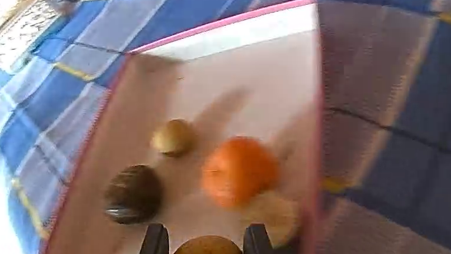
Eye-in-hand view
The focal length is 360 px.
With image x growing to the right, if the target is the dark fruit at <135, 193> and the gripper is at the orange at <240, 168>, is the error (target x minus gripper x) positive or negative?
negative
Reading the photo right to left like a line of Arabic text, do you come to the dark fruit at <135, 193> before or after the photo's centre?
after
